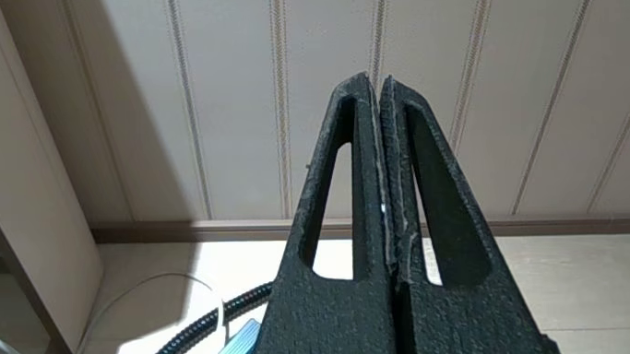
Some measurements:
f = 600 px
**Question:** As seen in the photo, which lies farther from the camera: pixel <166, 63> or pixel <585, 194>?
(A) pixel <585, 194>
(B) pixel <166, 63>
**Answer:** (A)

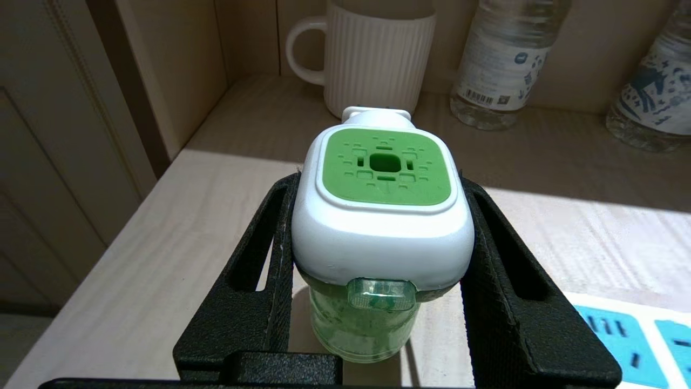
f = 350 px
**Question:** As seen in the photo, which lies farther from the camera: pixel <460, 146> or pixel <390, 364>?
(A) pixel <460, 146>
(B) pixel <390, 364>
**Answer:** (A)

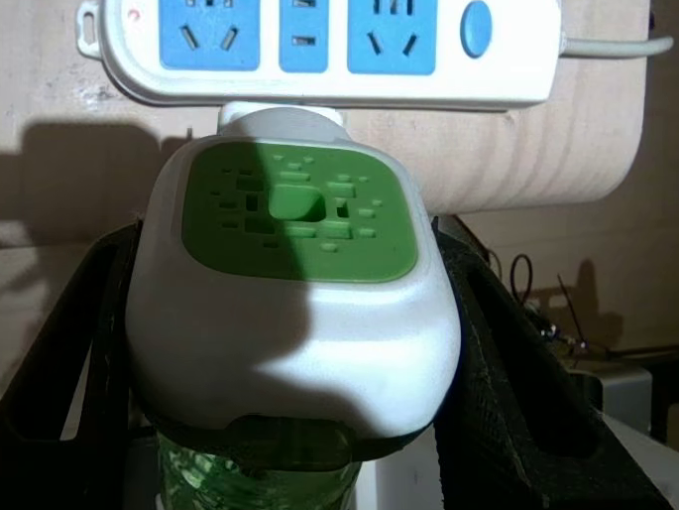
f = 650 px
**Question:** As seen in the photo, which lies farther from the camera: pixel <625, 231> or pixel <196, 428>?
(A) pixel <625, 231>
(B) pixel <196, 428>
**Answer:** (A)

